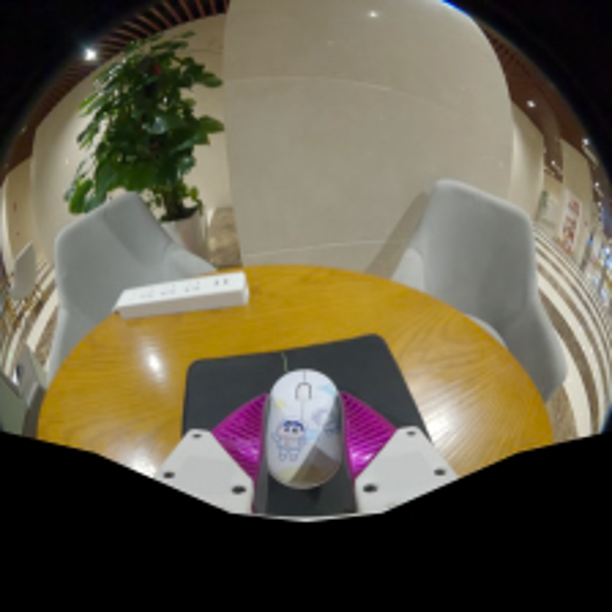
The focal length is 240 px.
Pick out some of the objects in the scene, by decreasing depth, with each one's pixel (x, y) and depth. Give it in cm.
white power strip: [219, 290]; 33.2 cm
black mouse pad: [362, 367]; 26.5 cm

